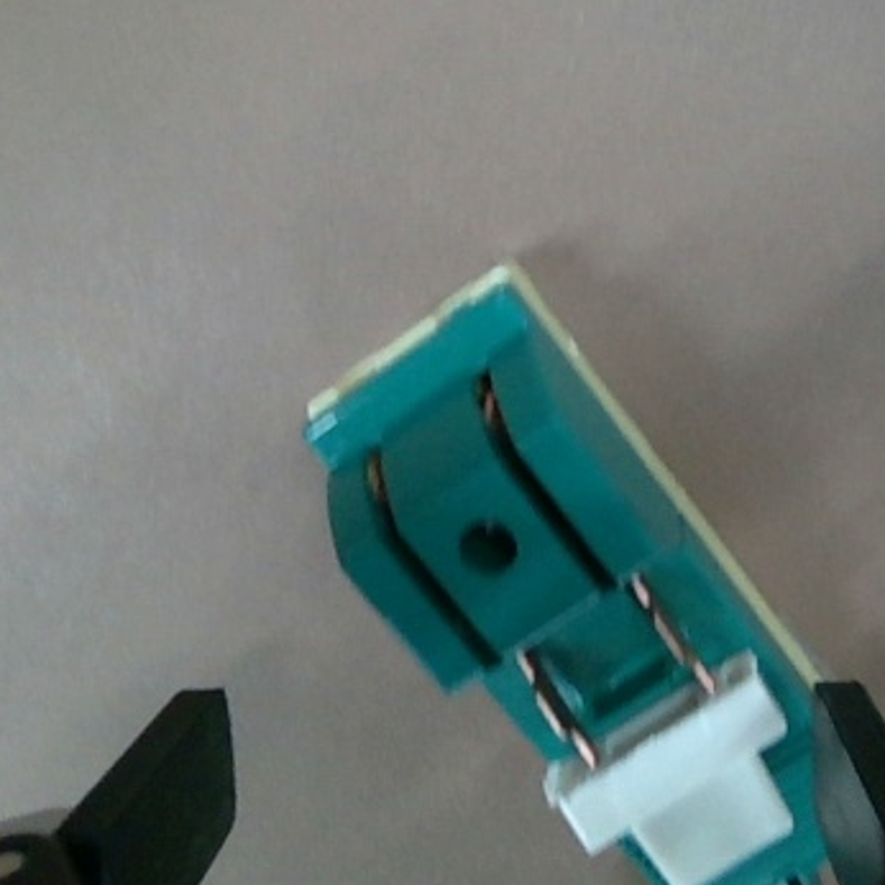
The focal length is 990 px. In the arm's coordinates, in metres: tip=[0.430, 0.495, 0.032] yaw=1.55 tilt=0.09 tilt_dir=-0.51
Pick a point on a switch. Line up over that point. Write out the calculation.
Switch: pixel (533, 569)
Going straight down, the gripper lands at: (524, 702)
Gap right in the picture: about 0.003 m
Gap up in the picture: about 0.029 m
Picture right, in the arm's axes = (cos(yaw), sin(yaw)) = (cos(1.55), sin(1.55)) = (0.021, 1.000)
Picture up, in the arm's axes = (-sin(yaw), cos(yaw)) = (-1.000, 0.021)
Move = gap right * picture right + gap up * picture up = 0.003 * (0.021, 1.000) + 0.029 * (-1.000, 0.021) = (-0.029, 0.004) m
Target = tip + move = (0.430, 0.495) + (-0.029, 0.004) = (0.401, 0.499) m
Distance to move = sqrt((-0.029)^2 + 0.004^2) = 0.029 m
Lined up already (within 0.02 m)? 0.029 >= 0.02, so no
